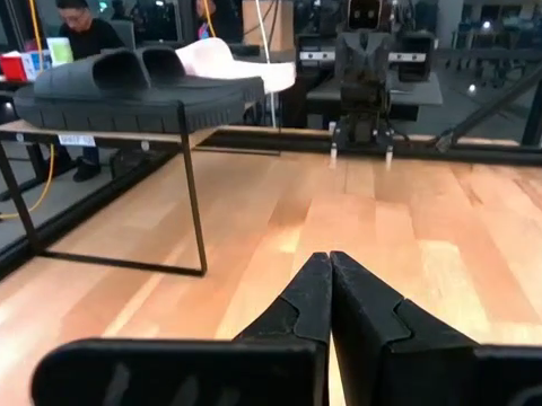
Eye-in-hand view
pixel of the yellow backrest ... not in view
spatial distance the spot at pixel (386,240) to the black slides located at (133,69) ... 34.4cm
